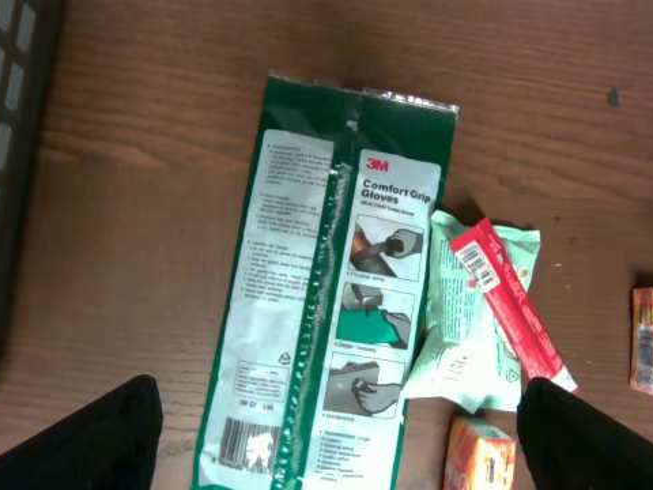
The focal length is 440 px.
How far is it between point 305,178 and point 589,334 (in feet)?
0.789

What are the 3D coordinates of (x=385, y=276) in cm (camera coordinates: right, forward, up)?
(4.1, 30.3, -2.2)

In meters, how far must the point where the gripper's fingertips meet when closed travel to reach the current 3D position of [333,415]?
0.211

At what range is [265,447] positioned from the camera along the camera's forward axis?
0.936 feet

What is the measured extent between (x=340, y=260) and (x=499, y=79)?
7.41 inches

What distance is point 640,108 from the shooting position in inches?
13.47

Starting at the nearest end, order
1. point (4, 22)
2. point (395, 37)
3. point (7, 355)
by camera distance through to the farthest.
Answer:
point (4, 22), point (7, 355), point (395, 37)

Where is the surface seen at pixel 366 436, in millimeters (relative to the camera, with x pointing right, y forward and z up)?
(27, 292, -127)

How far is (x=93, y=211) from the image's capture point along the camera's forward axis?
0.306 meters

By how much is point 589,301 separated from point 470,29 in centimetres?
22.7

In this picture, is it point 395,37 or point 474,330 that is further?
point 395,37

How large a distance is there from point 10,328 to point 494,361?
0.322m

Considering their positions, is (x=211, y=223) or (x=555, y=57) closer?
(x=211, y=223)

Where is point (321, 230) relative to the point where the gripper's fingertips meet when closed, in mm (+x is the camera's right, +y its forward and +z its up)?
(-4, 207, 44)

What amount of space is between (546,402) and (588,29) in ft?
1.220

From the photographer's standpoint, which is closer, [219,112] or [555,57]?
[219,112]

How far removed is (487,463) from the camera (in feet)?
0.854

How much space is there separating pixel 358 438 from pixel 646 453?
25.3cm

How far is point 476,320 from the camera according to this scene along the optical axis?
28.5cm

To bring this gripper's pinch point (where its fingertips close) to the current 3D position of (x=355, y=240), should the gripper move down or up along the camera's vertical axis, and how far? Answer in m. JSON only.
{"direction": "up", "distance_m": 0.037}

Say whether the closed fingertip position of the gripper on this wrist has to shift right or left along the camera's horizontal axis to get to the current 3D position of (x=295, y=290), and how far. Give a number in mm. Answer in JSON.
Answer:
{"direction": "left", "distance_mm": 22}

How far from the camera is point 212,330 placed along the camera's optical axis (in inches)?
12.00

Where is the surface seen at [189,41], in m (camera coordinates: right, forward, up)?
(-0.099, 0.321, 0.147)

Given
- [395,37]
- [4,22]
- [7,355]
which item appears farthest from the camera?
[395,37]

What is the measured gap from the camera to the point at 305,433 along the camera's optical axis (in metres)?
0.288

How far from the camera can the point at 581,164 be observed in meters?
0.334

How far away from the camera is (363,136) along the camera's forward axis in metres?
0.313
